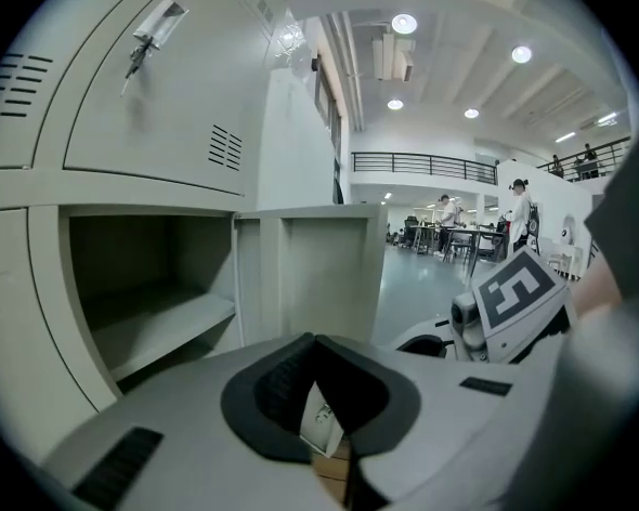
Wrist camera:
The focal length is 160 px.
Operator: For this image, is the camera closer to the surface at column 221, row 324 or not, when compared with the surface at column 242, row 125?
Robot: no
Operator: Check whether the distance from the camera to the surface at column 446, row 154 exceeds 290 centimetres.
Robot: yes
Operator: Which has the lower depth value, the surface at column 352, row 100 or the surface at column 175, row 328?
Robot: the surface at column 175, row 328
Operator: How far are the surface at column 415, row 188 and the surface at column 352, row 100 from each other?
Robot: 370.1 centimetres
Operator: Does the camera see the surface at column 415, row 188 at a greater distance than the surface at column 235, row 271?
Robot: yes
Operator: Measure the surface at column 446, row 154 to the surface at column 175, row 328, straight line.
Robot: 748.7 centimetres
Operator: how far away is the surface at column 242, row 125 from the surface at column 235, row 271
Robot: 26.7 centimetres
